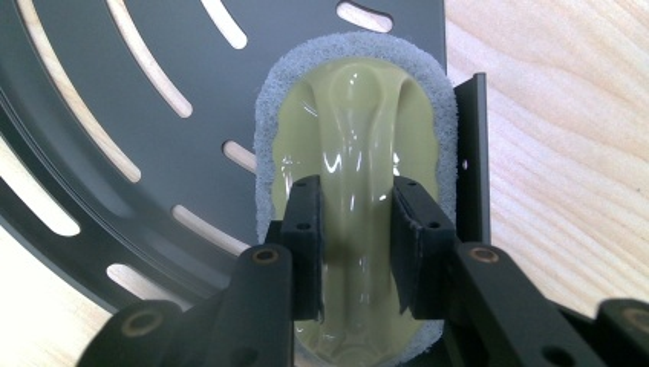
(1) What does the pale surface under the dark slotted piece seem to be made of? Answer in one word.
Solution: Wood
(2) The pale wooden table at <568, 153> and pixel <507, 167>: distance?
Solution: Looks like 2.8 centimeters.
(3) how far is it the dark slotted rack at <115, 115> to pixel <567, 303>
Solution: approx 23.8 centimeters
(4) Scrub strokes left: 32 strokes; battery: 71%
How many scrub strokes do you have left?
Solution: I have 32 strokes left.
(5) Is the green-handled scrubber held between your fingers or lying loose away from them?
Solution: It is held between my fingers.
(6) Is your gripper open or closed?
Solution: Closed around the green handle
